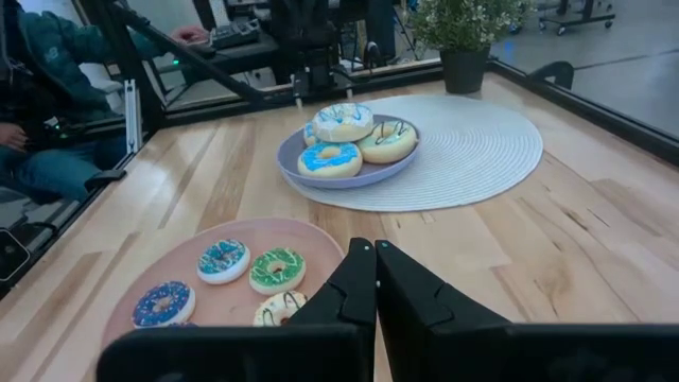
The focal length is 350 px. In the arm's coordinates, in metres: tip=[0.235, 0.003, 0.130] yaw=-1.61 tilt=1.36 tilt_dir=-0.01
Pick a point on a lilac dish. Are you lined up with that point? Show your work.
Lilac dish: at (372, 170)
Where the gripper would land if lowered vertically: below the picture
Offset right in the picture ≈ 0.014 m
Offset up in the picture ≈ 0.305 m
Picture right, in the arm's axes = (cos(yaw), sin(yaw)) = (cos(-1.61), sin(-1.61)) = (-0.039, -0.999)
Picture up, in the arm's axes = (-sin(yaw), cos(yaw)) = (0.999, -0.039)
Move = offset right * picture right + offset up * picture up = 0.014 * (-0.039, -0.999) + 0.305 * (0.999, -0.039) = (0.304, -0.026) m
Goal = tip + move = (0.235, 0.003) + (0.304, -0.026) = (0.539, -0.023) m
Distance to move = sqrt(0.304^2 + (-0.026)^2) = 0.305 m
Lined up (within 0.02 m)? 0.305 >= 0.02, so no
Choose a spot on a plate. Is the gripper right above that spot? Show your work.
Plate: at (323, 242)
Where the gripper would land if lowered vertically: below the picture
Offset right in the picture ≈ -0.042 m
Offset up in the picture ≈ 0.161 m
Picture right, in the arm's axes = (cos(yaw), sin(yaw)) = (cos(-1.61), sin(-1.61)) = (-0.039, -0.999)
Picture up, in the arm's axes = (-sin(yaw), cos(yaw)) = (0.999, -0.039)
Move = offset right * picture right + offset up * picture up = -0.042 * (-0.039, -0.999) + 0.161 * (0.999, -0.039) = (0.162, 0.036) m
Goal = tip + move = (0.235, 0.003) + (0.162, 0.036) = (0.397, 0.039) m
Distance to move = sqrt(0.162^2 + 0.036^2) = 0.166 m
Lined up (within 0.02 m)? 0.166 >= 0.02, so no
